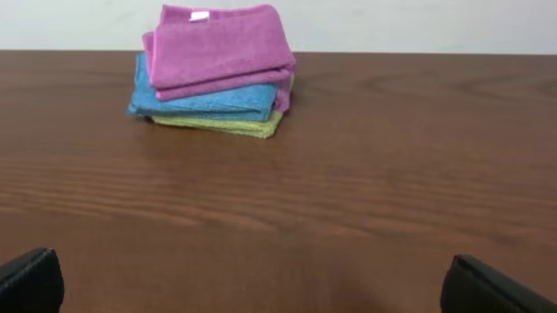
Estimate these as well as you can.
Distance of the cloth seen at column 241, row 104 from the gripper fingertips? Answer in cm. That's about 31.9 centimeters.
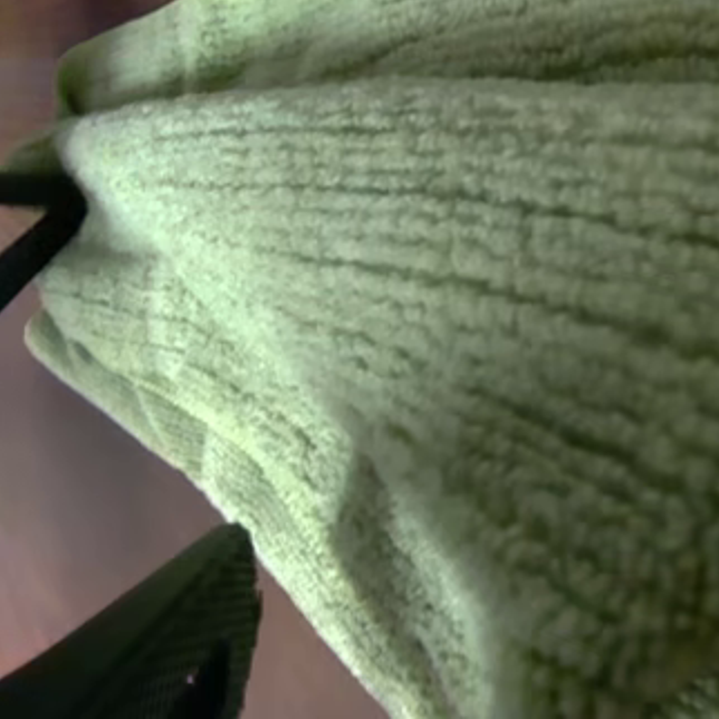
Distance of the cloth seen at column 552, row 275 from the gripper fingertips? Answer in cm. That's about 4.7 centimeters.
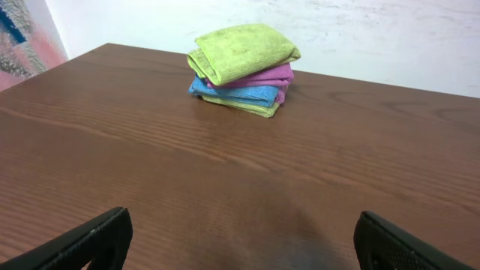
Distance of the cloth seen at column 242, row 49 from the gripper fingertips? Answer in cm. That's about 34.6 centimeters.
